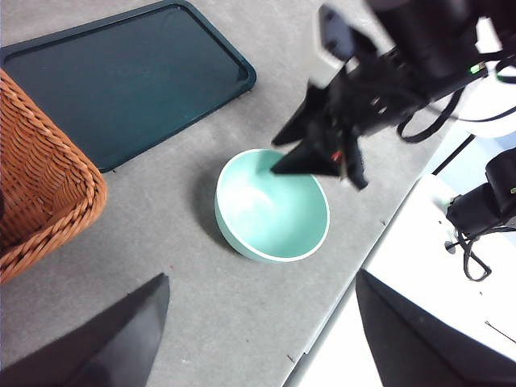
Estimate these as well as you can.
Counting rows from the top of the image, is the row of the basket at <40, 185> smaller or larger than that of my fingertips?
Smaller
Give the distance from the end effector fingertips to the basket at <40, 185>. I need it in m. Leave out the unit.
0.265
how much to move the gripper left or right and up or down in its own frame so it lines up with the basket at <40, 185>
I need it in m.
0.187 left; 0.030 down
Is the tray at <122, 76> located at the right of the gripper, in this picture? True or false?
False
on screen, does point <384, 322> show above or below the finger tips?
Below
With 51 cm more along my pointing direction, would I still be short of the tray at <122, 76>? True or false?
False
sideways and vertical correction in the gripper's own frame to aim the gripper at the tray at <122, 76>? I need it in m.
0.159 left; 0.050 up
